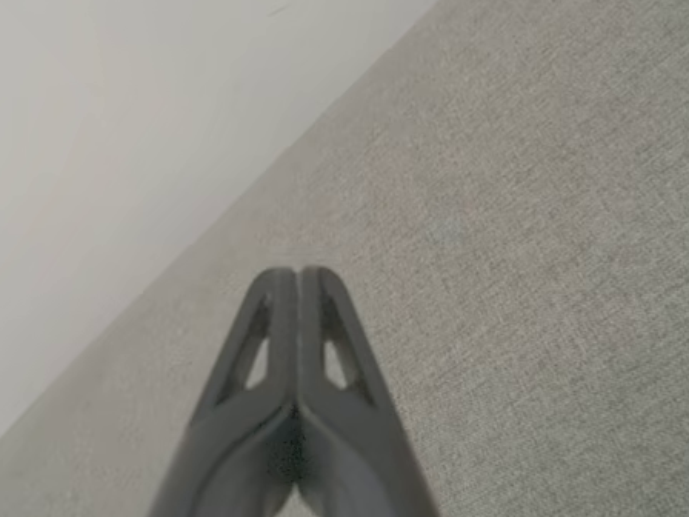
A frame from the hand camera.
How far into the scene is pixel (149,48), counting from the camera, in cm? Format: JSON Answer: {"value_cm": 55.3}
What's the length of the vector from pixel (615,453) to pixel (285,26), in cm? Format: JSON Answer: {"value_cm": 44.8}
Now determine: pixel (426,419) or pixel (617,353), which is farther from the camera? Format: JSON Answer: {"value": "pixel (426,419)"}
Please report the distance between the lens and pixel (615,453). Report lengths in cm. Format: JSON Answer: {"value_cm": 20.0}
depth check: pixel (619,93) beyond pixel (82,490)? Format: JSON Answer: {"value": false}
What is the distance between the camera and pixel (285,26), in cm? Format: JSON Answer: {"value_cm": 57.1}
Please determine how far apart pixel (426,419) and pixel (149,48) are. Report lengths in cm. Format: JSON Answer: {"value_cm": 40.7}
